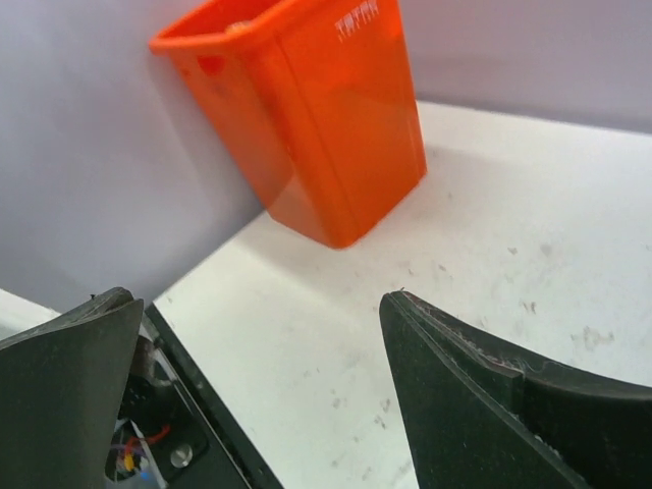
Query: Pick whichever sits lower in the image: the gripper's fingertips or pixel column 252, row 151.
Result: the gripper's fingertips
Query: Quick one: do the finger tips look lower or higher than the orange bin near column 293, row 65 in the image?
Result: lower
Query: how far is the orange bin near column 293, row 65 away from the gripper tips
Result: 44.3 centimeters
